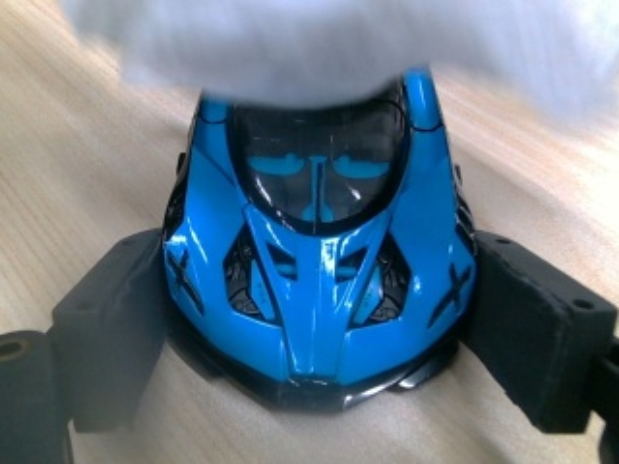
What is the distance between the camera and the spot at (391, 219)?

8.1 centimeters.

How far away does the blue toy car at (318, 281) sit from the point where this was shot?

7.6 centimeters.

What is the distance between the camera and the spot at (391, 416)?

9.7 centimeters.

